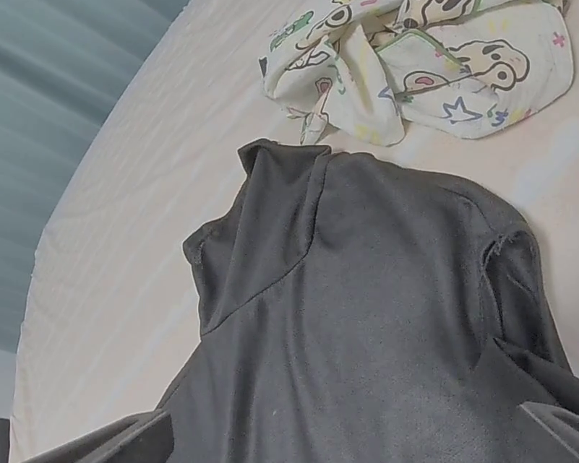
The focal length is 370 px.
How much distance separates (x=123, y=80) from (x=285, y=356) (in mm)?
1446

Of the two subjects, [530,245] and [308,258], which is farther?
[308,258]

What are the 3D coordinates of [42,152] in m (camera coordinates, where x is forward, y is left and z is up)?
(1.405, 1.032, 0.323)

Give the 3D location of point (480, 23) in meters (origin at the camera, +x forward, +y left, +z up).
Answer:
(0.175, -0.104, 0.117)

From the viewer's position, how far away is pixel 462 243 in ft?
0.56

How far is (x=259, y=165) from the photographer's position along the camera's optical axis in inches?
10.60

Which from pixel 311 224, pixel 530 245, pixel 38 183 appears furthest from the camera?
pixel 38 183

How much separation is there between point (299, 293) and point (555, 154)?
17.1 centimetres

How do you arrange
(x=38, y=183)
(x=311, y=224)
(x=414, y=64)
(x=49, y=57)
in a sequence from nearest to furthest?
(x=414, y=64) < (x=311, y=224) < (x=49, y=57) < (x=38, y=183)

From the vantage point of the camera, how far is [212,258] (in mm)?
311

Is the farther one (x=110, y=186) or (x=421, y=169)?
(x=110, y=186)

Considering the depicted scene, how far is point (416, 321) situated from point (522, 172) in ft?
0.30

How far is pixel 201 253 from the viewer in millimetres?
320

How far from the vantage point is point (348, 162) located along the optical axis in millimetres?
223

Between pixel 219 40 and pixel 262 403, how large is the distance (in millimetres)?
566

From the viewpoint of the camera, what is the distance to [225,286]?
28.3 cm

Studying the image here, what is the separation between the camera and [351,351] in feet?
0.65

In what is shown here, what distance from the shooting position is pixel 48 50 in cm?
117.6

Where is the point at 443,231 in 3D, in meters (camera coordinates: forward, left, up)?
(0.178, -0.077, 0.000)

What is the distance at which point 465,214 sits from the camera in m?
0.17

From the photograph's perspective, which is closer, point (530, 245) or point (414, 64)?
point (530, 245)

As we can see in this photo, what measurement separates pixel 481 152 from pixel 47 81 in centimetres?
156.1

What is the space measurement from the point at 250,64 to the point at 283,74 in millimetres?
234
